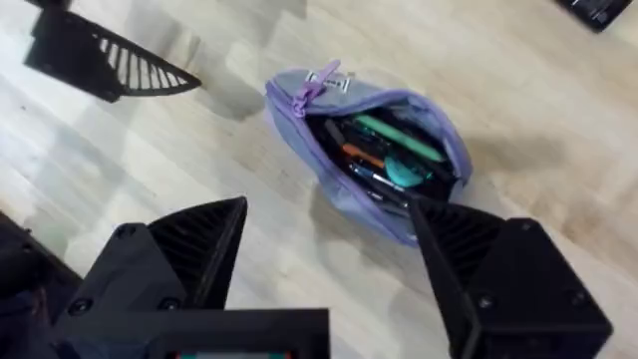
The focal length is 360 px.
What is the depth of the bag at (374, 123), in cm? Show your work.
True size ≈ 10.7 cm
Endpoints: (323, 187), (402, 89)
Size in the image = √((402 − 323)² + (187 − 89)²) = 126 px
Distance from the camera = focal length × true size / size in the image = 360 × 10.7 / 126 = 30.6 cm
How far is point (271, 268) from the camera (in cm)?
41.5
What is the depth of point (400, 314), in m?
0.392
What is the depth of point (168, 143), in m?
0.430
